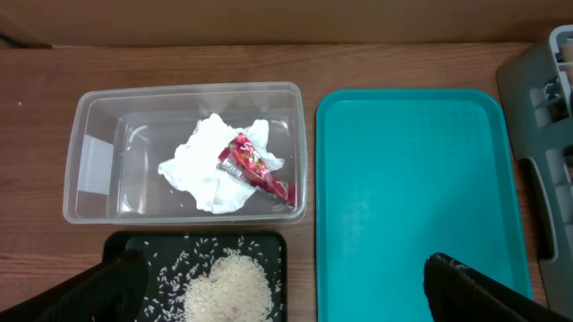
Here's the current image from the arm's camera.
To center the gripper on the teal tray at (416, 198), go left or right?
Right.

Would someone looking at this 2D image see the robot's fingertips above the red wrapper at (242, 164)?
No.

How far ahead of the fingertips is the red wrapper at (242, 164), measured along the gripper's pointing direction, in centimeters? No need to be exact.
31 centimeters.

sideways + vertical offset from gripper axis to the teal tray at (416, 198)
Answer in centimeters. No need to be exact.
20 centimeters right and 18 centimeters down.

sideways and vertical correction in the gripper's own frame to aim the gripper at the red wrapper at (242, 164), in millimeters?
67 millimeters left and 120 millimeters down.

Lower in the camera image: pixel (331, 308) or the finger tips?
Pixel (331, 308).

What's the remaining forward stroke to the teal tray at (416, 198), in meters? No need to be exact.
0.32 meters.

